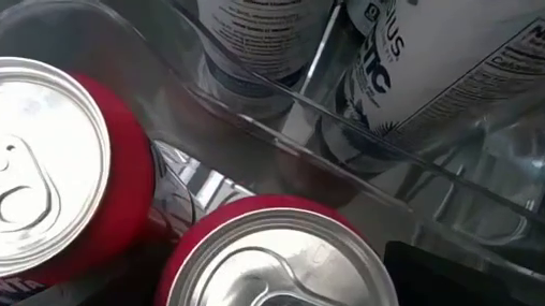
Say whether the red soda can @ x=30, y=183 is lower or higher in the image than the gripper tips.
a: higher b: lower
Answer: a
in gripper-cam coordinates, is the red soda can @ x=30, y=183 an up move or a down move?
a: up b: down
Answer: a
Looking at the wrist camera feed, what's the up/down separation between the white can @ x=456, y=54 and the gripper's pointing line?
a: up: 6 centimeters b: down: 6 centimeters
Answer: a
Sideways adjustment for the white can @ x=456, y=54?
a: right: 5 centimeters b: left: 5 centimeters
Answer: a
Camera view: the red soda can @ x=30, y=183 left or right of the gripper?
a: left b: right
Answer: a
